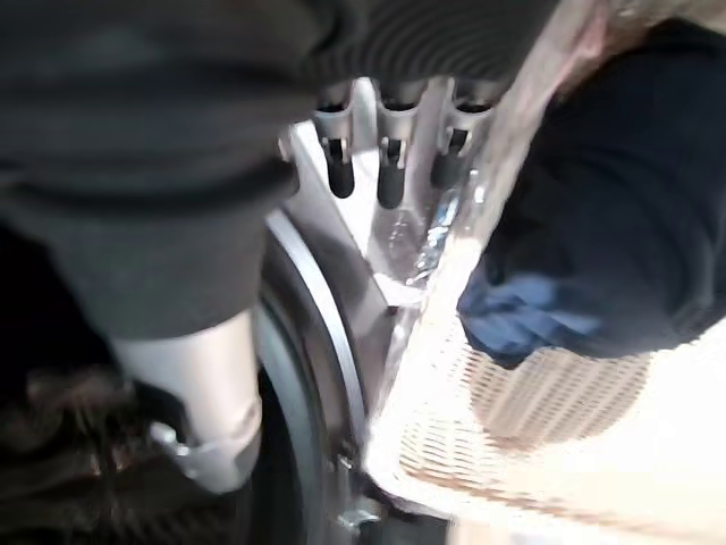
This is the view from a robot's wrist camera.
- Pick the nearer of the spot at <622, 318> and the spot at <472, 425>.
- The spot at <622, 318>
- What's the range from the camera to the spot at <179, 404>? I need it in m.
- Around 0.085 meters
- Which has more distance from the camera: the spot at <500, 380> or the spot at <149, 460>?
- The spot at <500, 380>
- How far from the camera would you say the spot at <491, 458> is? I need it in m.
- Around 0.286 meters
